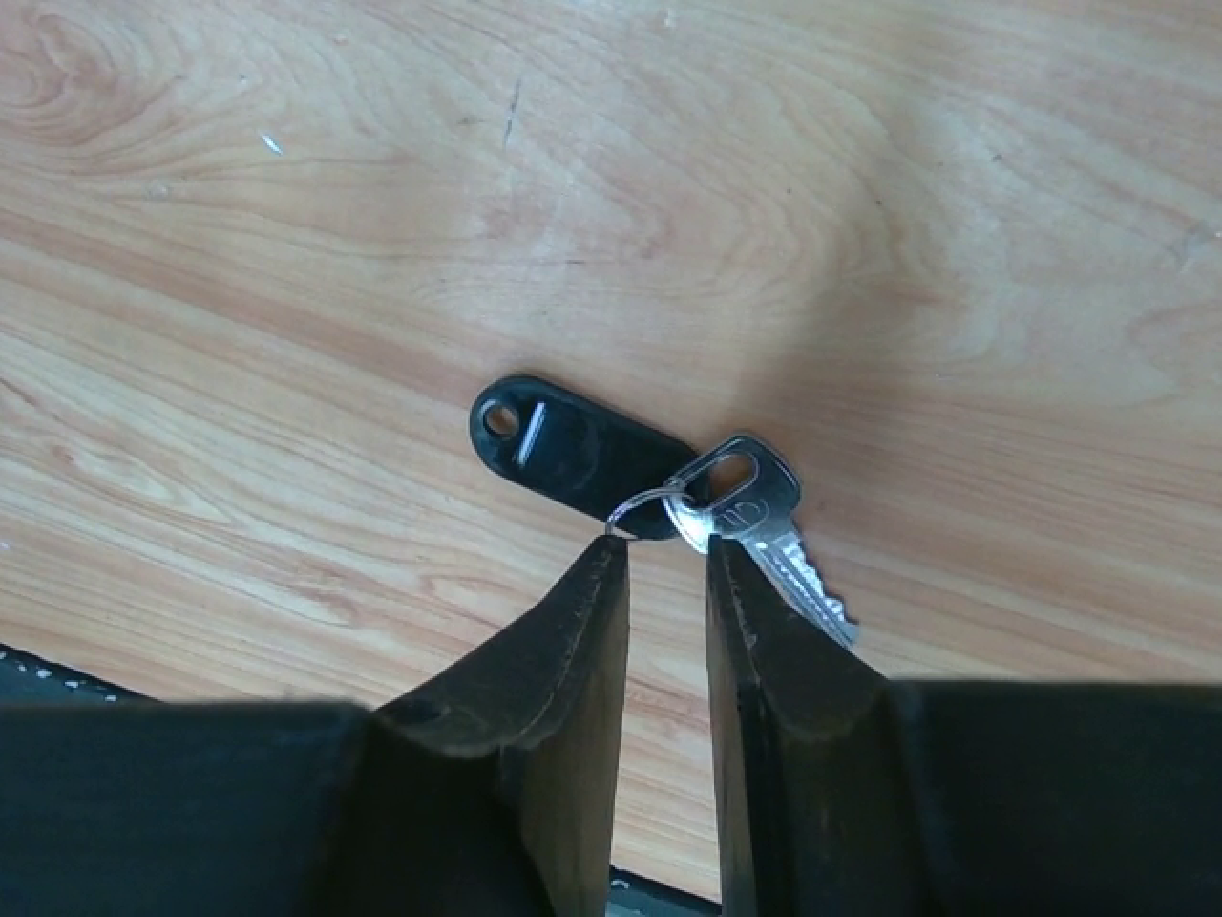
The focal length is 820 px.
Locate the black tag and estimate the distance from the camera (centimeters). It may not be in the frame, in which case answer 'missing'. (566,444), 15.8 cm
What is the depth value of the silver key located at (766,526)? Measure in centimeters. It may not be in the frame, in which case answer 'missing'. 15.8 cm.
